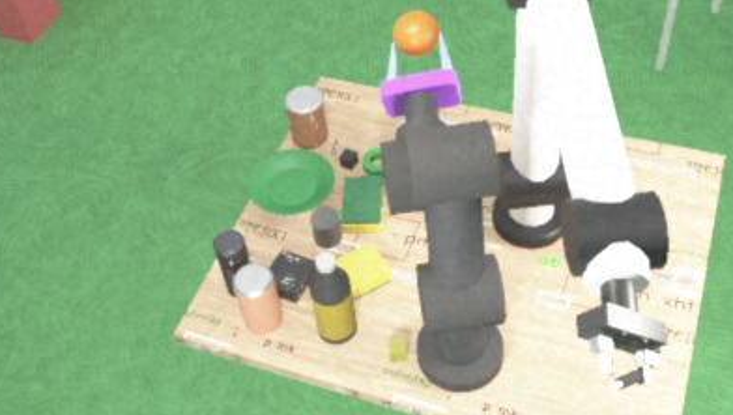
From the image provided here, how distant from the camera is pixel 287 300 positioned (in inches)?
64.02

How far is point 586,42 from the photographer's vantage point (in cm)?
123.8

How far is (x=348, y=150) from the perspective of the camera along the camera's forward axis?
180.9 cm

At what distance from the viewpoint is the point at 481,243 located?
1.331 m

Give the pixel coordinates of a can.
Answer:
(230, 255)

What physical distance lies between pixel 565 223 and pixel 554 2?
29.5 centimetres

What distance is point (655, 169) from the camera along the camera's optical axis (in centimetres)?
175.6

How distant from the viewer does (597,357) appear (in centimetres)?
151.4

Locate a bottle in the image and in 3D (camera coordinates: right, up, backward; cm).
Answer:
(331, 301), at (-5.4, -14.7, -146.8)

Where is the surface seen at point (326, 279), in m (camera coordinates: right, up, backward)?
(-0.062, -0.111, -1.450)

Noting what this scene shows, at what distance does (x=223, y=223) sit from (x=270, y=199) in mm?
1176

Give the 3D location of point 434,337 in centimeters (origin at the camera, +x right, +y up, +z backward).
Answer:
(10.7, -20.3, -148.0)

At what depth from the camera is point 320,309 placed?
4.890 feet

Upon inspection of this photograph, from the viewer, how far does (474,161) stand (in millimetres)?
1237

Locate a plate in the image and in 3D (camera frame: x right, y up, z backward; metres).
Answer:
(290, 182), at (-0.145, 0.048, -1.798)

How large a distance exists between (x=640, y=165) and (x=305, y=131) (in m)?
0.635

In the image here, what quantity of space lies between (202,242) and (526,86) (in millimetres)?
1657
